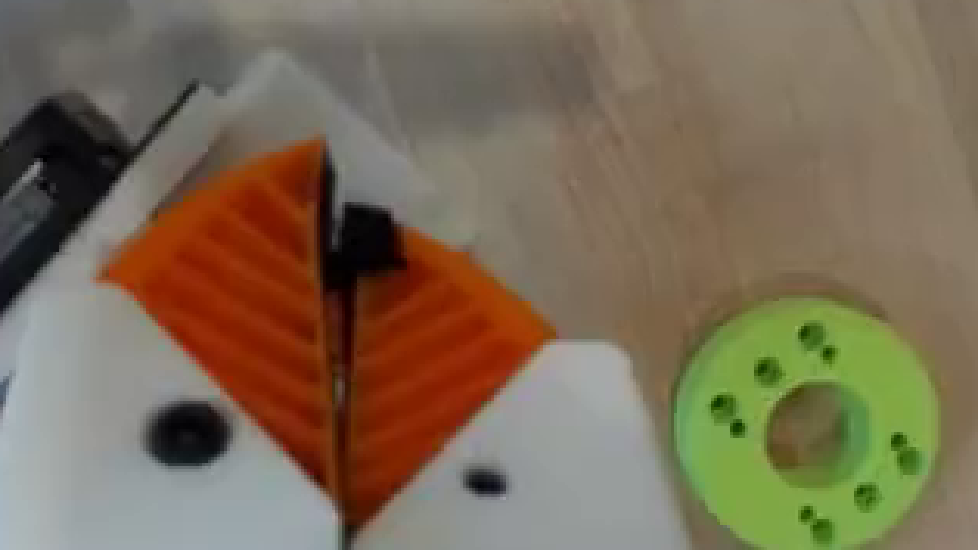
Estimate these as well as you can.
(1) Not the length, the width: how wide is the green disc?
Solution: 9.2 centimeters or so.
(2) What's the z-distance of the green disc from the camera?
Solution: Somewhere near 38.3 centimeters.
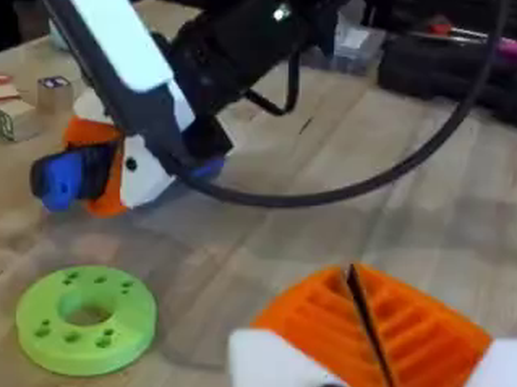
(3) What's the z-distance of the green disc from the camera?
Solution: Somewhere near 40.0 centimeters.
